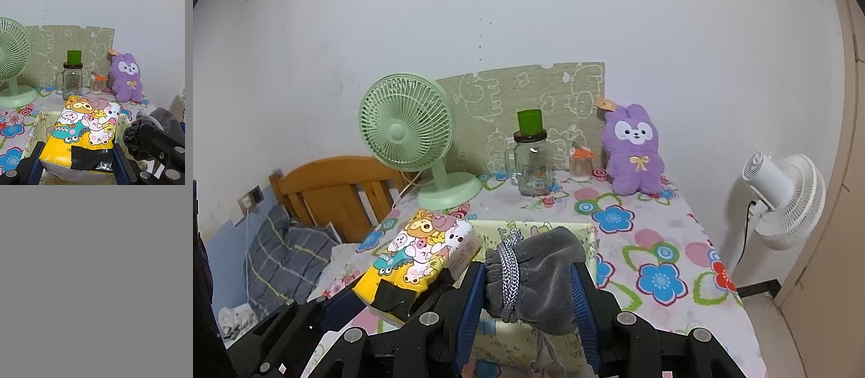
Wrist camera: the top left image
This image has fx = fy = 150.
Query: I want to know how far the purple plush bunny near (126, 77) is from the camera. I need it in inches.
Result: In camera coordinates, the purple plush bunny near (126, 77) has a depth of 23.4 inches.
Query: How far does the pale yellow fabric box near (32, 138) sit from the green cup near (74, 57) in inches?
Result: Measured point to point, the green cup near (74, 57) and the pale yellow fabric box near (32, 138) are 13.7 inches apart.
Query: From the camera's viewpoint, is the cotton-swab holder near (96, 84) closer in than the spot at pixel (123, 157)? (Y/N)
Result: N
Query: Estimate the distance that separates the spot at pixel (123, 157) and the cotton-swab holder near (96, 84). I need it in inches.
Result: Between the spot at pixel (123, 157) and the cotton-swab holder near (96, 84), the distance is 21.1 inches.
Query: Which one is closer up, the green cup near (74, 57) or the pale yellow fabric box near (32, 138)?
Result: Of the two, the green cup near (74, 57) and the pale yellow fabric box near (32, 138), the one nearest the camera is the pale yellow fabric box.
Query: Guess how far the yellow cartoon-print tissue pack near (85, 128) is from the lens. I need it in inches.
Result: The depth of the yellow cartoon-print tissue pack near (85, 128) is 4.4 inches.
